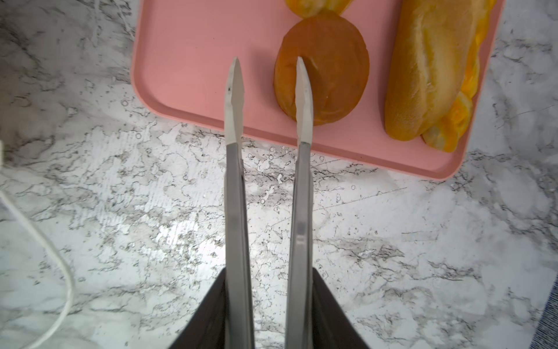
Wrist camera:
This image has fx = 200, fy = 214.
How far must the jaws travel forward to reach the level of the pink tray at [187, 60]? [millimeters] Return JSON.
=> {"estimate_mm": 154}
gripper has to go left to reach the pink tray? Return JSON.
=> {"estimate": true}
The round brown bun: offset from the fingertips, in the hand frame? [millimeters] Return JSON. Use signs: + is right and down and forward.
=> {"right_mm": 51, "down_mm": -83, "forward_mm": 115}
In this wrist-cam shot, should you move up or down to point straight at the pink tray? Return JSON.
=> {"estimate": "up"}
